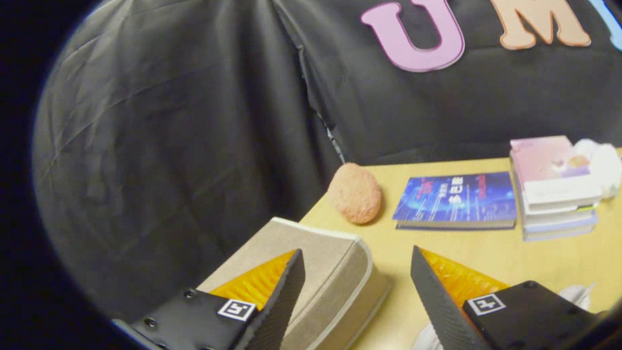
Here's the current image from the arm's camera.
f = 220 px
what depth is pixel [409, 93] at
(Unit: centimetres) Around 58.7 cm.
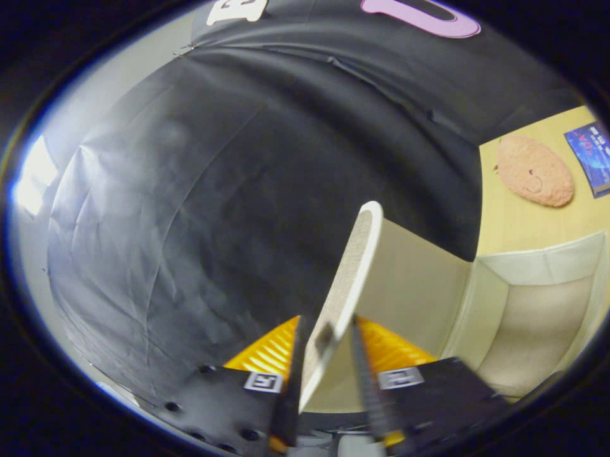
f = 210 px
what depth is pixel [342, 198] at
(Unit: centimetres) Around 44.8 cm.
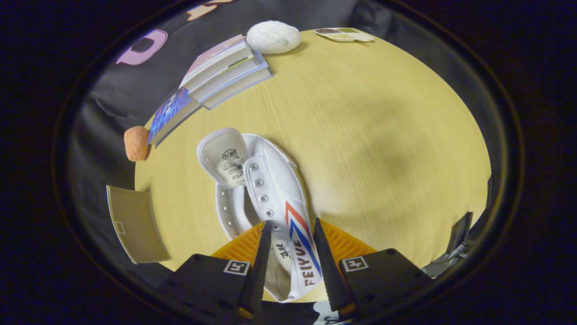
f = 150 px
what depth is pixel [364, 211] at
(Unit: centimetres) Around 17.1 cm.
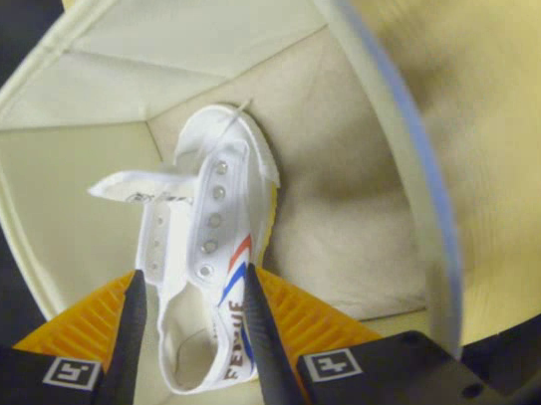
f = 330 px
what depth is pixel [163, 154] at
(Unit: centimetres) Around 27.3 cm.
